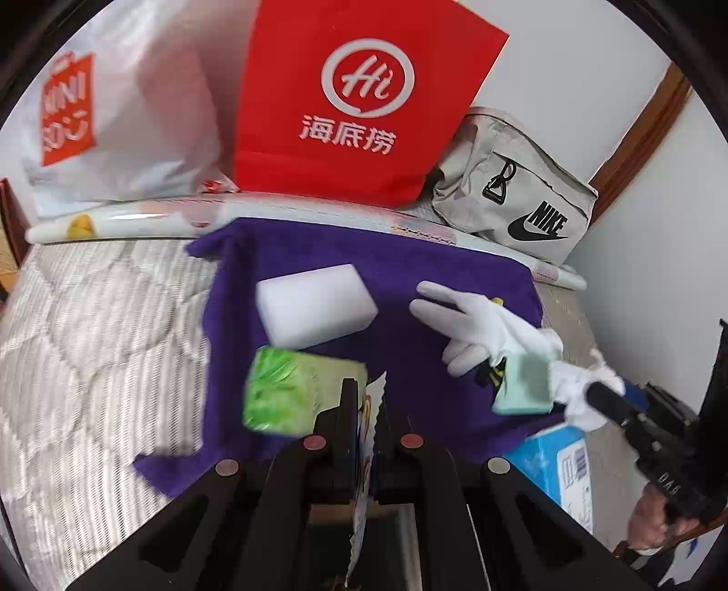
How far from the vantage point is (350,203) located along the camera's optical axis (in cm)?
28.0

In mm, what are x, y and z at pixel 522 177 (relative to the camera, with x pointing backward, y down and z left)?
(-296, -186, -218)

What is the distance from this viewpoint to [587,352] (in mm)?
377

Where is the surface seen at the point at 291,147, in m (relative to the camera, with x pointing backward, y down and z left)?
(-0.245, -0.174, 0.070)

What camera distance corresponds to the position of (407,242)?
0.269m

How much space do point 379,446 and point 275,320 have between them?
12.6 centimetres

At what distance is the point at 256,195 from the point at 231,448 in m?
0.223

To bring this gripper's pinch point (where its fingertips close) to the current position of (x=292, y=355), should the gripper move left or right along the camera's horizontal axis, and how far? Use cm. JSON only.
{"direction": "left", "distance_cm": 4.2}

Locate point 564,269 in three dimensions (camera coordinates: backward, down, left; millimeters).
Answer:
(-418, -87, -386)

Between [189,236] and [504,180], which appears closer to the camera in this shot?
[189,236]

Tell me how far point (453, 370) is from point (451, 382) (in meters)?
0.023

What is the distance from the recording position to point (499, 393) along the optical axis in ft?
0.758

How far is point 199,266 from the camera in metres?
0.219

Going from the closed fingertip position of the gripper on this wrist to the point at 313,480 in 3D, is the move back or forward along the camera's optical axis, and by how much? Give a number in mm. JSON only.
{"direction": "back", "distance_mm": 62}

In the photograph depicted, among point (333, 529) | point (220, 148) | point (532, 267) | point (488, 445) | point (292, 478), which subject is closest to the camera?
point (292, 478)

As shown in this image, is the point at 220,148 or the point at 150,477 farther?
the point at 220,148

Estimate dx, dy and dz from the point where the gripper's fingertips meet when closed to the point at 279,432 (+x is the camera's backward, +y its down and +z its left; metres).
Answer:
(-0.022, 0.035, 0.048)

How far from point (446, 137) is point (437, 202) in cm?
11.8

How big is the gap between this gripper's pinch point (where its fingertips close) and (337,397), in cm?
4.4

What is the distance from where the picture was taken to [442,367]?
244 millimetres

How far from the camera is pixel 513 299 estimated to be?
0.988 feet

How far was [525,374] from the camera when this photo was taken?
0.226 m

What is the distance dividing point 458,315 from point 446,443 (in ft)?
0.352

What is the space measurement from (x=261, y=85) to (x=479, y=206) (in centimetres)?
29.1

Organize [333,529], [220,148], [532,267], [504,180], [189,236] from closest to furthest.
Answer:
[333,529], [189,236], [220,148], [504,180], [532,267]

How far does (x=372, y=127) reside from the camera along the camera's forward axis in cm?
23.6
